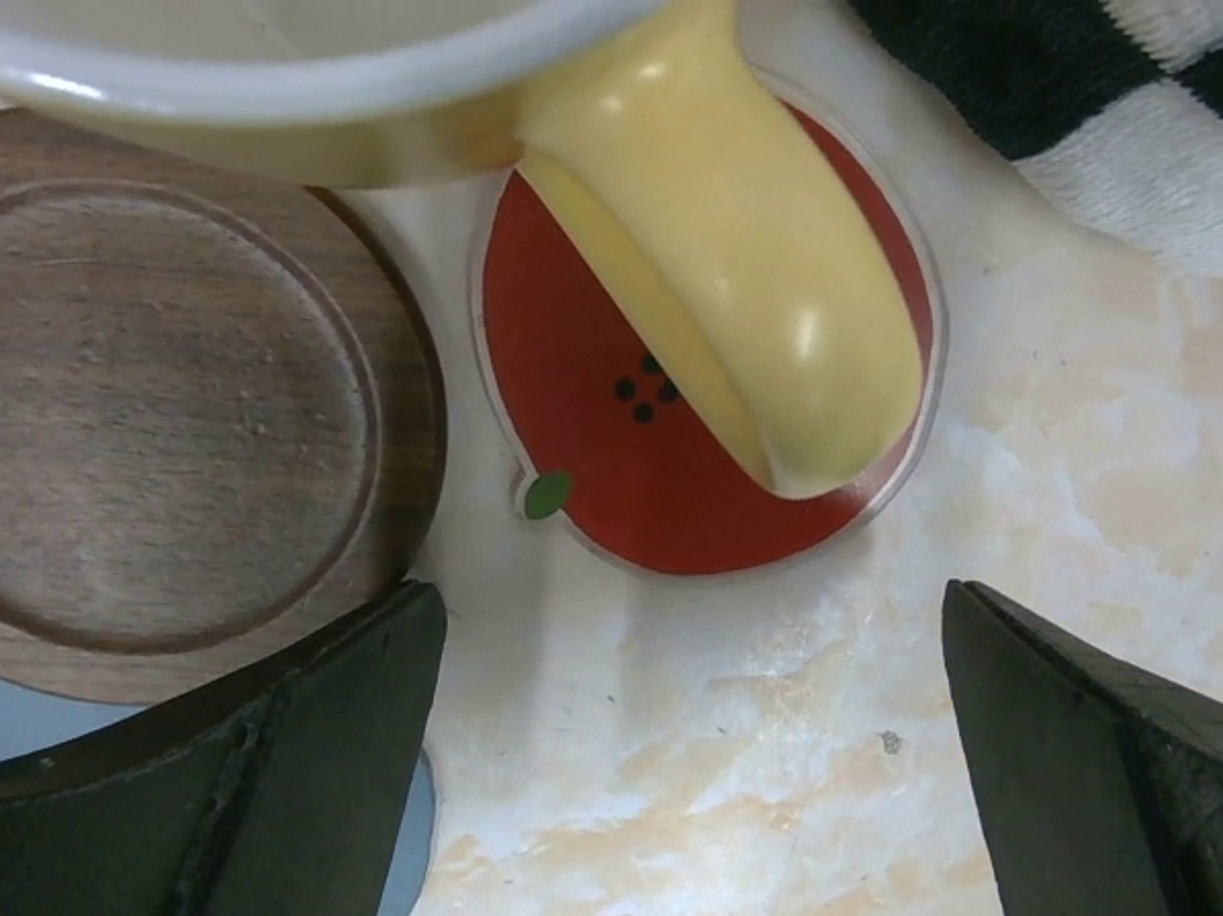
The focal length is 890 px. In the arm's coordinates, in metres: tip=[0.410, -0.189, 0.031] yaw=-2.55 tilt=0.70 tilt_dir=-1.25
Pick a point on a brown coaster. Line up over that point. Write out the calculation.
Brown coaster: at (127, 393)
Going straight down, the gripper lands at: (671, 582)
Gap right in the picture: about -0.084 m
Gap up in the picture: about 0.036 m
Picture right, in the arm's axes = (cos(yaw), sin(yaw)) = (cos(-2.55), sin(-2.55)) = (-0.830, -0.558)
Picture up, in the arm's axes = (-sin(yaw), cos(yaw)) = (0.558, -0.830)
Move = gap right * picture right + gap up * picture up = -0.084 * (-0.830, -0.558) + 0.036 * (0.558, -0.830) = (0.090, 0.017) m
Goal = tip + move = (0.410, -0.189) + (0.090, 0.017) = (0.500, -0.172) m
Length of the move = sqrt(0.090^2 + 0.017^2) = 0.092 m
Lined up before moving (within 0.02 m)? 0.092 >= 0.02, so no
